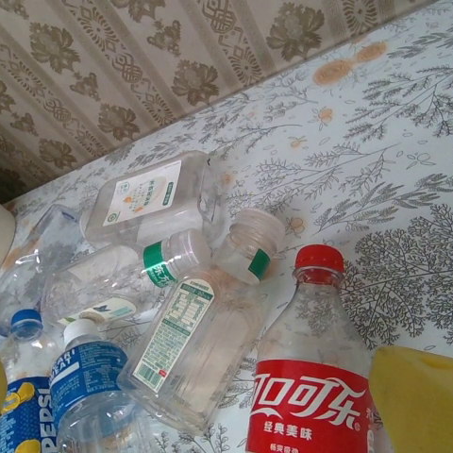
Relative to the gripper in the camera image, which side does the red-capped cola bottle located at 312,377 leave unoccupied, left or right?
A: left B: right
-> A
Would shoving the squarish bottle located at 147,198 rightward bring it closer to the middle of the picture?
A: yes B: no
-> A
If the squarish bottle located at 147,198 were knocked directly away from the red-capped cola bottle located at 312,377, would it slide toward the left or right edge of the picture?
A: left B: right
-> A
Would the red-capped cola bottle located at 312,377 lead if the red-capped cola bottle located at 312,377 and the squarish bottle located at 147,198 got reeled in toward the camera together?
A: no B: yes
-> B
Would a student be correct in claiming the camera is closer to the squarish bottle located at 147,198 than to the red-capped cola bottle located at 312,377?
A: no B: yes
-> A
